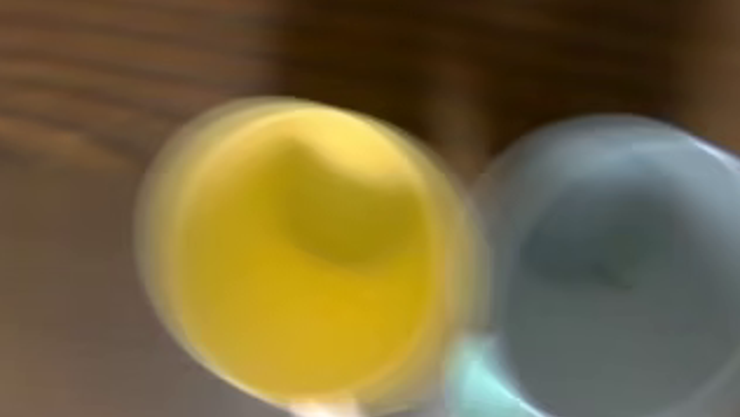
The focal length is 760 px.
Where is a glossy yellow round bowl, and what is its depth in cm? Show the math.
Location: (352, 315)
Opposite edges: (299, 405), (316, 105)
Apparent span = √((316 − 299)² + (405 − 105)²) = 300 px
Physical span ≈ 7.8 cm
Depth = focal length × physical span / apparent span = 760 × 7.8 / 300 = 19.8 cm
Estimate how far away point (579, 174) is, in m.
0.255
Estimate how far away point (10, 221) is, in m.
0.274
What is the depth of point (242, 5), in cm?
25.0
